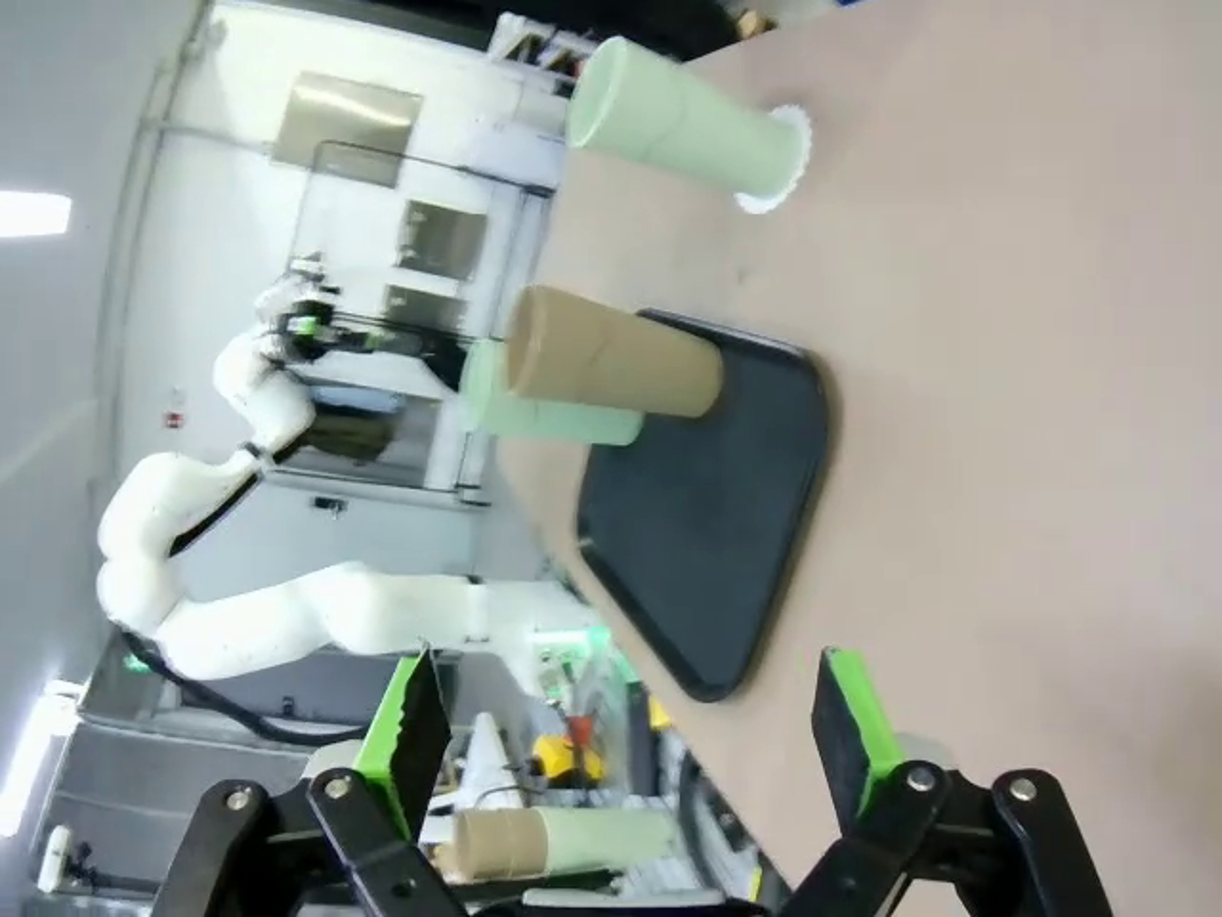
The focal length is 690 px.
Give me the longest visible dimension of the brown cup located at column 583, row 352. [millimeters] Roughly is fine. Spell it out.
one hundred sixty-five millimetres
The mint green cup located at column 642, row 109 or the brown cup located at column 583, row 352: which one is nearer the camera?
the mint green cup
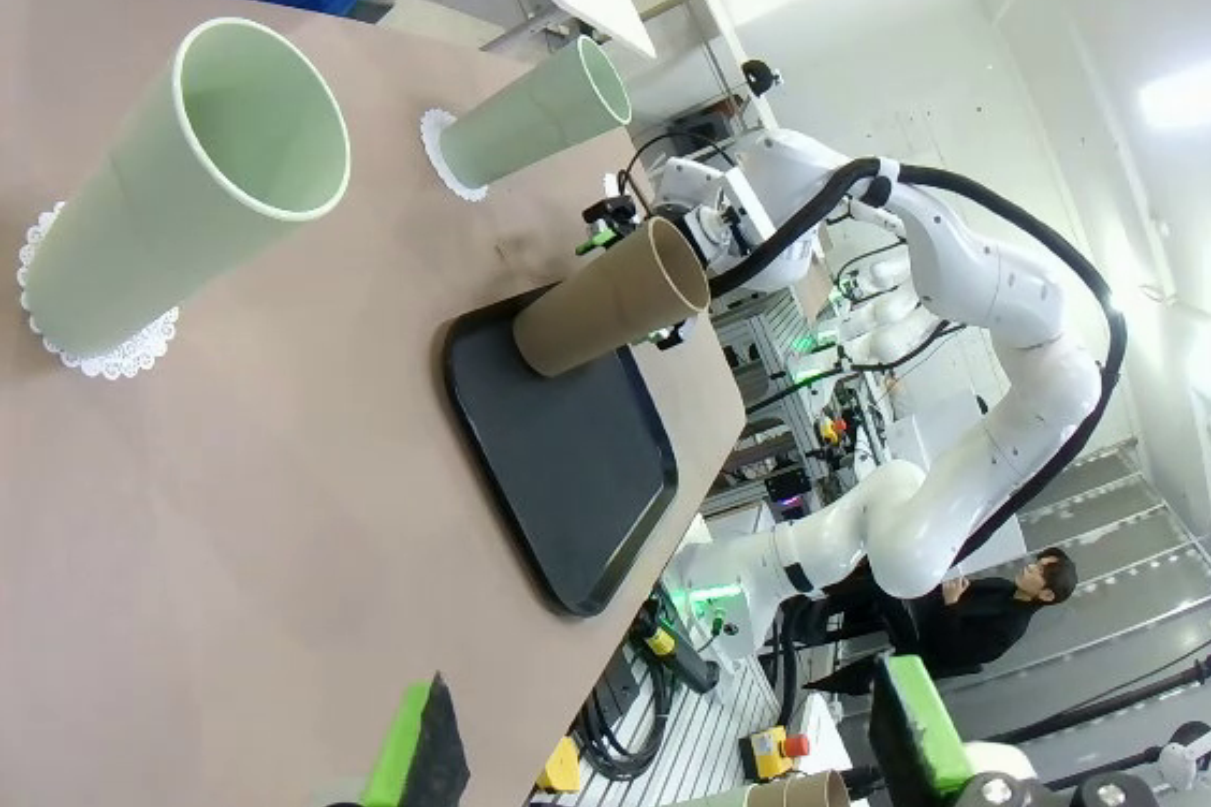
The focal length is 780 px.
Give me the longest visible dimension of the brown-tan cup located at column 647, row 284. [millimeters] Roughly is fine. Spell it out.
one hundred sixty-eight millimetres
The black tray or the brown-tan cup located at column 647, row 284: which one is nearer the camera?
the brown-tan cup
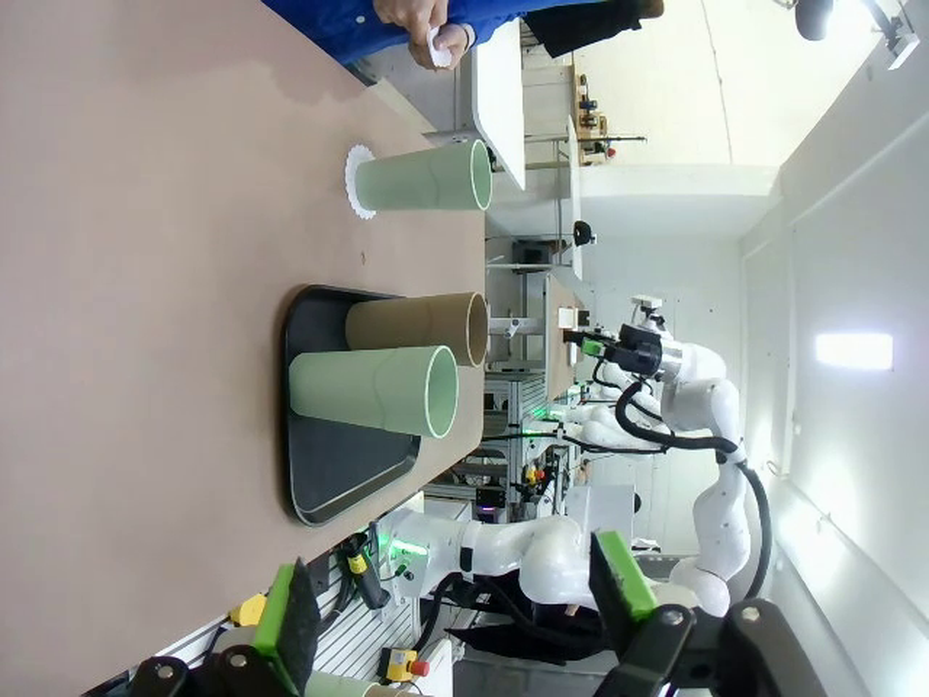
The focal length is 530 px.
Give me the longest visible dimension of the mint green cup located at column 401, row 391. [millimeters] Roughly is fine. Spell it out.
one hundred sixty-two millimetres
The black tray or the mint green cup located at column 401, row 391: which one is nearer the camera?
the mint green cup
